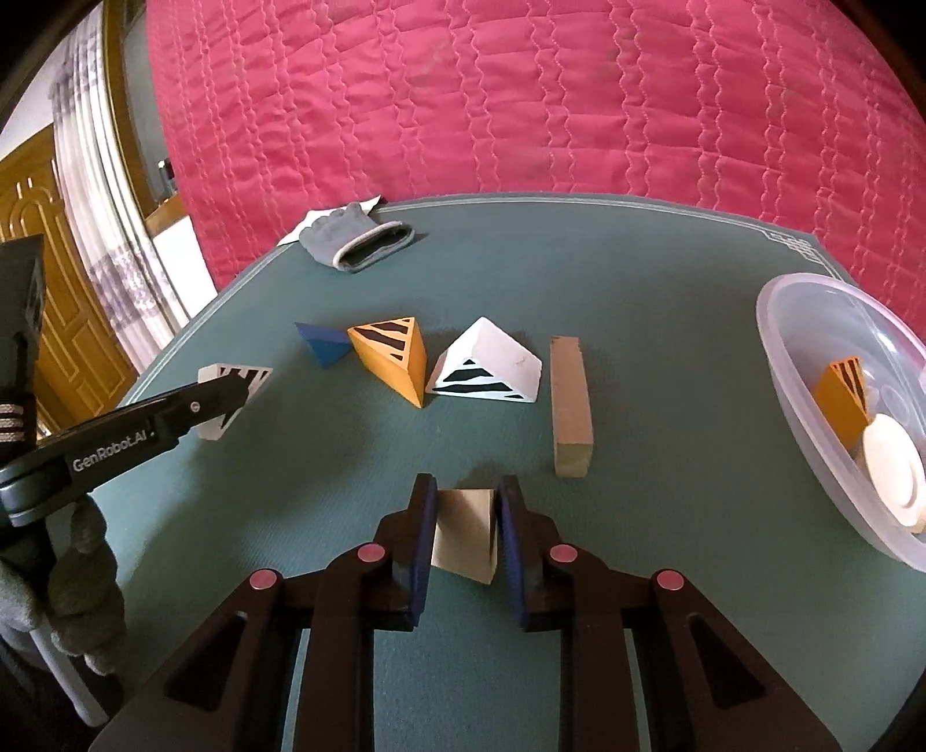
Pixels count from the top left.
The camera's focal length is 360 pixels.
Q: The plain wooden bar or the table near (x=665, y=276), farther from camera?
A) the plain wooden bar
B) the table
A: B
